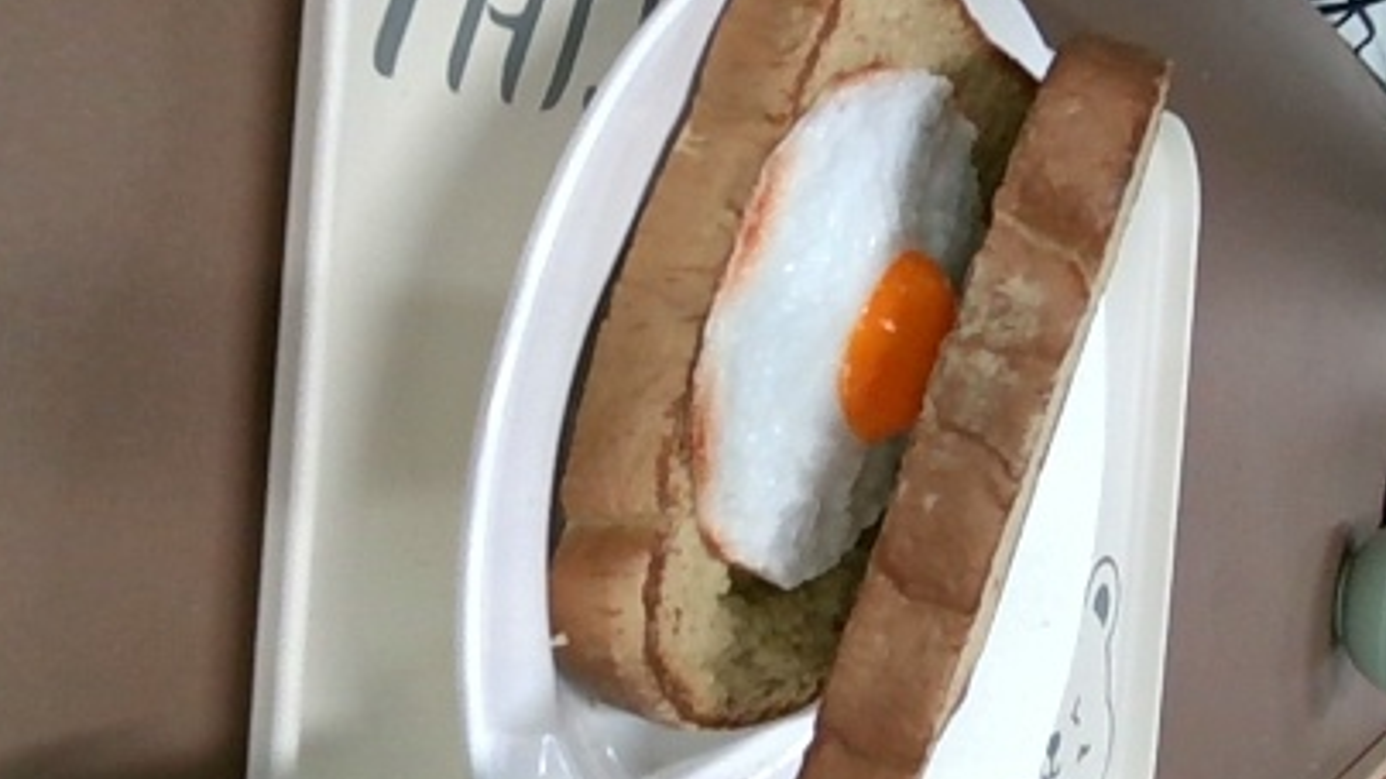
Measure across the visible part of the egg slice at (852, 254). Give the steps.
True span ≈ 8.6 cm
Opposite edges: (744, 565), (916, 72)
Span in the image = √((916 - 744)² + (565 - 72)²) = 522 px
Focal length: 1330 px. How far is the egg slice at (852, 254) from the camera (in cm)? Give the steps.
Distance = focal length × true span / span in the image = 1330 × 8.6 / 522 = 21.9 cm
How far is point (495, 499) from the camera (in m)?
0.173
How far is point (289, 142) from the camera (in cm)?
18.4
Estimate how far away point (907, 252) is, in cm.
22.2
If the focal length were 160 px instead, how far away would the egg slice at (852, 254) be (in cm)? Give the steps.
Distance = focal length × true span / span in the image = 160 × 8.6 / 522 = 2.6 cm
